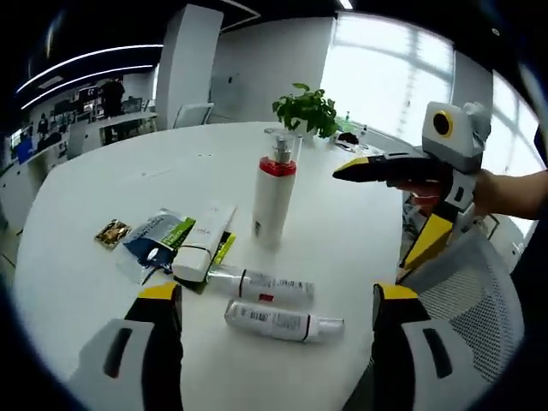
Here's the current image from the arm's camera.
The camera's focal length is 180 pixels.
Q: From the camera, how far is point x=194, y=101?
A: Around 237.3 cm.
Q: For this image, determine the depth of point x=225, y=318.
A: Around 14.9 cm.
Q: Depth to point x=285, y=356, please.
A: Around 13.9 cm.
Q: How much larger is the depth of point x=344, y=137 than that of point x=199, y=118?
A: Around 18.2 cm.
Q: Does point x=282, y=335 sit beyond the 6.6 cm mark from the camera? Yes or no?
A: Yes.
